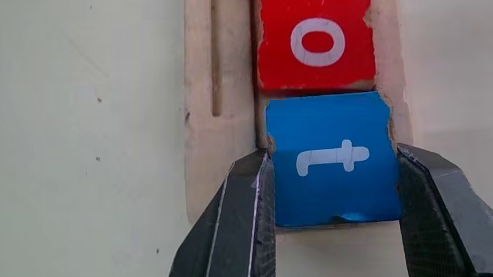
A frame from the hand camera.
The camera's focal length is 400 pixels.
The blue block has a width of 2.8 cm.
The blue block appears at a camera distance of 9.3 cm.
